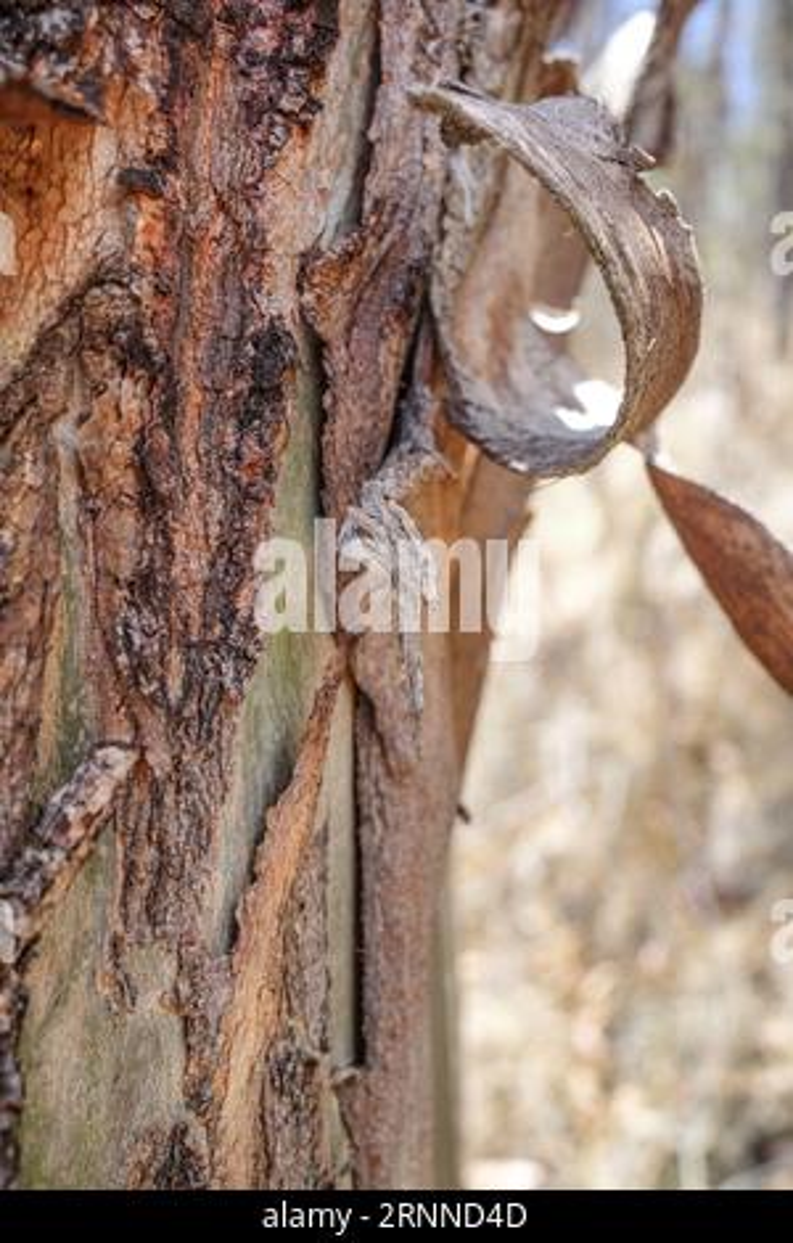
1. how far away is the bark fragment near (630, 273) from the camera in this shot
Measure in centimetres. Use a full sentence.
The bark fragment near (630, 273) sits 57 cm from the camera.
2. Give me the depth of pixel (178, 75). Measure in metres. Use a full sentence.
From where the picture was taken, pixel (178, 75) is about 0.55 m away.
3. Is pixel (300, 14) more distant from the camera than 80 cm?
no
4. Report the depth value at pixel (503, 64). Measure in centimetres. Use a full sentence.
Pixel (503, 64) has a depth from the camera of 66 cm.
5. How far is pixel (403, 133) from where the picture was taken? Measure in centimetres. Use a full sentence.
Relative to the camera, pixel (403, 133) sits at a depth of 60 cm.
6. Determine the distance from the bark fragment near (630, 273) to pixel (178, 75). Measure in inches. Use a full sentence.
Between the bark fragment near (630, 273) and pixel (178, 75), the distance is 5 in.
